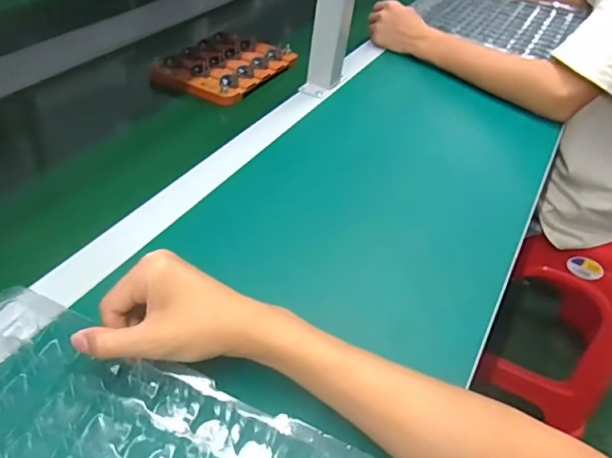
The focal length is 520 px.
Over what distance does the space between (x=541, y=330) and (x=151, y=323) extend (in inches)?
48.37

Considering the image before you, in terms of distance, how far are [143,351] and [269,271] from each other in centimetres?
21.9

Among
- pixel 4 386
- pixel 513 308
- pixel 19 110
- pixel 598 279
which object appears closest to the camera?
pixel 4 386

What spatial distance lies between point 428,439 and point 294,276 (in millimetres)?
244

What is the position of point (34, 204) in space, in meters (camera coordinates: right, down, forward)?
(-0.419, -0.038, 0.775)

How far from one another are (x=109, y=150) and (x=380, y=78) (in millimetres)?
418

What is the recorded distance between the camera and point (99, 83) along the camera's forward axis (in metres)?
1.24

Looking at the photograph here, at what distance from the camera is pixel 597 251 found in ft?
3.02

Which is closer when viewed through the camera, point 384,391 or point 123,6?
point 384,391

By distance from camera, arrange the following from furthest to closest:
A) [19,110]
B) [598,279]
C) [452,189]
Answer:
1. [19,110]
2. [598,279]
3. [452,189]

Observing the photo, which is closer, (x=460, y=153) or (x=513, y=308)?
(x=460, y=153)

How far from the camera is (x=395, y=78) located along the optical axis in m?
0.78

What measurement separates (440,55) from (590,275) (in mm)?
471

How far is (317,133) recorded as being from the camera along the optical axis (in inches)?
25.16

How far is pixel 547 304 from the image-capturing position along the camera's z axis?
4.419 ft

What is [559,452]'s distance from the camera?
31.8 centimetres

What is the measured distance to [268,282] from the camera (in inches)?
21.20

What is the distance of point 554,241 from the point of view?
0.91m

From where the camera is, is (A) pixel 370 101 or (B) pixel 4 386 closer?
(B) pixel 4 386

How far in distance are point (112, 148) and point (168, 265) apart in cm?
47.8

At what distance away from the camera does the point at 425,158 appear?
0.66 meters

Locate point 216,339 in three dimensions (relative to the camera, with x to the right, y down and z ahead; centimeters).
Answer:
(-6.1, 7.5, 34.9)

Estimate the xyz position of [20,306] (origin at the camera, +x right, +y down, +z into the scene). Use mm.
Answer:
(-207, 56, 363)
